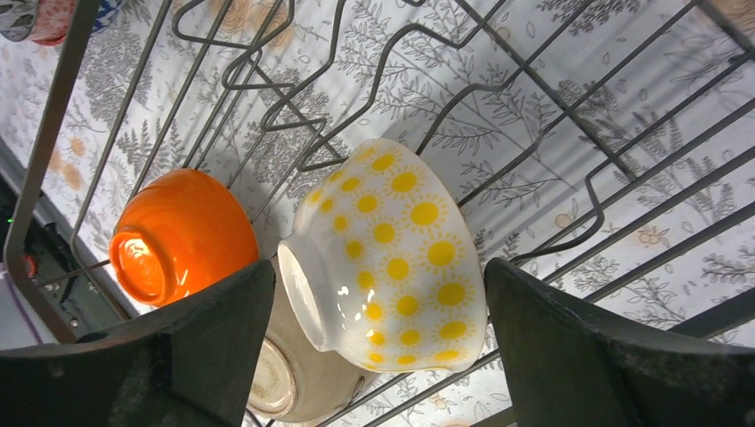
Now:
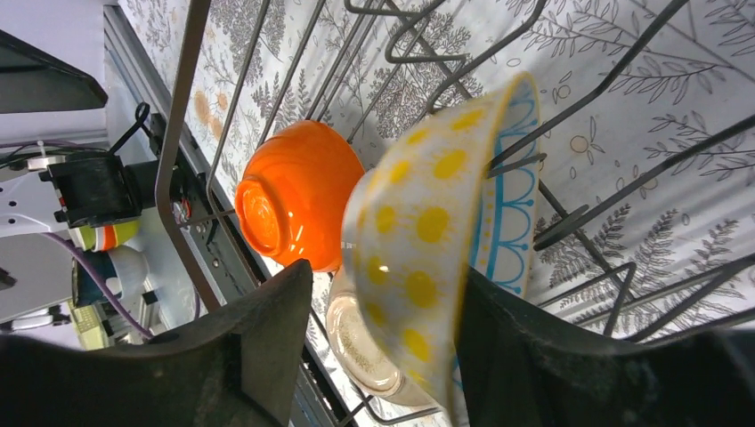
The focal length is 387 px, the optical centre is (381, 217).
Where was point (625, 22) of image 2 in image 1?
[436, 98]
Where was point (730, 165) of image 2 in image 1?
[509, 196]
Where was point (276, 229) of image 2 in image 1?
[160, 275]
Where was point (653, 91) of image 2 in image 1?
[459, 146]
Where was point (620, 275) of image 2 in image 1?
hidden
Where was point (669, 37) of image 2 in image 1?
[463, 110]
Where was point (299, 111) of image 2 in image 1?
[172, 158]
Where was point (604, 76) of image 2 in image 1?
[425, 135]
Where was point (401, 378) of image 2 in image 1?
[294, 396]
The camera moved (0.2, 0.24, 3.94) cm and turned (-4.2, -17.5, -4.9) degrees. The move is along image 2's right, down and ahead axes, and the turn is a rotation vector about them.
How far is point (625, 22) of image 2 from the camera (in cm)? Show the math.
In image 1: (436, 98)
Lens distortion: small
Without the rotation = (436, 98) rotated by (4.2, 17.5, 4.9) degrees = (583, 63)
Shift in x = 583 - 625 = -42 px
Pixels from centre = 583 - 381 = 202 px
Depth = (focal length * move right - pixels from centre * move ahead) / shift = (387 * 0.2 - 202 * 3.94) / (-42) = (77.4 - 795.88) / (-42) = -718.48 / (-42) = 17.1 cm
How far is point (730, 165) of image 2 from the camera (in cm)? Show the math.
In image 1: (509, 196)
Lens distortion: small
Without the rotation = (509, 196) rotated by (4.2, 17.5, 4.9) degrees = (664, 180)
Shift in x = 664 - 730 = -66 px
Pixels from centre = 664 - 381 = 283 px
Depth = (focal length * move right - pixels from centre * move ahead) / shift = (387 * 0.2 - 283 * 3.94) / (-66) = (77.4 - 1115.02) / (-66) = -1037.62 / (-66) = 15.7 cm
